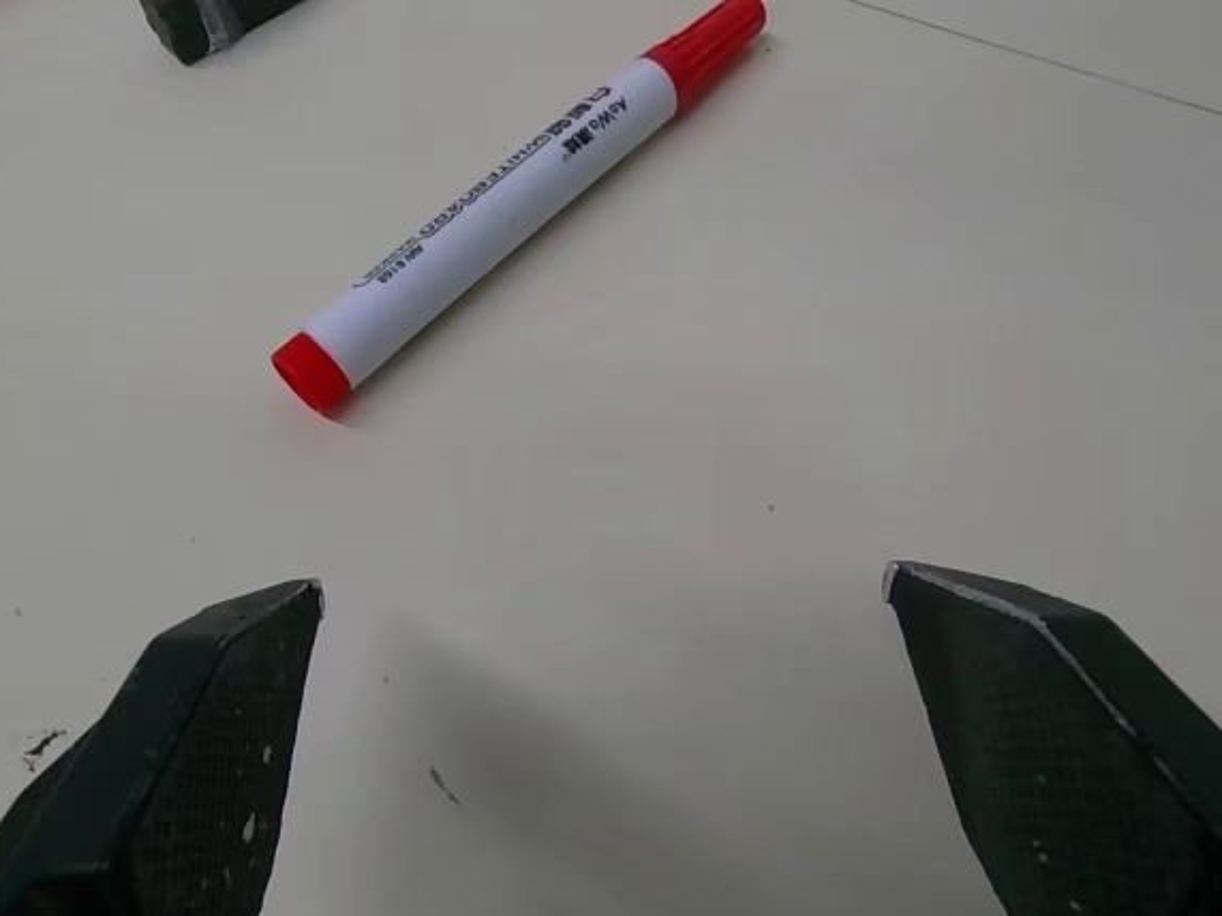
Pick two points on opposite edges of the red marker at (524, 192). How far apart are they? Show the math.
True size ≈ 1.5 cm
Edge pixels: (500, 165), (549, 221)
Apparent size = √((549 − 500)² + (221 − 165)²) = 74 px
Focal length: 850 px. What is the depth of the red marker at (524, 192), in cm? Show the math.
Distance = focal length × true size ÷ apparent size = 850 × 1.5 ÷ 74 = 17.2 cm
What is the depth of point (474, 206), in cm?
16.5
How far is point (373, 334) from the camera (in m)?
0.15
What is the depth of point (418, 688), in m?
0.13
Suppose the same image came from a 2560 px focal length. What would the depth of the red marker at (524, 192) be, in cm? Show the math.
Distance = focal length × true size ÷ apparent size = 2560 × 1.5 ÷ 74 = 51.9 cm
